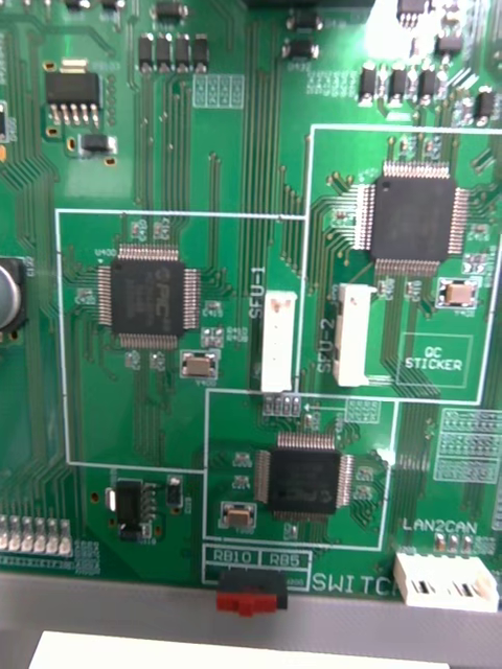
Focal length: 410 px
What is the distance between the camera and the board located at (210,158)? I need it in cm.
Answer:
Roughly 5.2 centimeters from the viewpoint.
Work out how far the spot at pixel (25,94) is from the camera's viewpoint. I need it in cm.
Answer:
That's 5.2 centimeters.
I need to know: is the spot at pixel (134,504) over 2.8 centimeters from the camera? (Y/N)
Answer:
Y
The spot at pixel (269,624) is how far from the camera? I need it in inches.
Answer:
It's roughly 2.5 inches from the lens.
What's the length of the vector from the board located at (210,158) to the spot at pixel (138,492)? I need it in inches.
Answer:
Around 1.9 inches, point to point.
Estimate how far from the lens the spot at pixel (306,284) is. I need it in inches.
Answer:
Estimated at 2.1 inches.
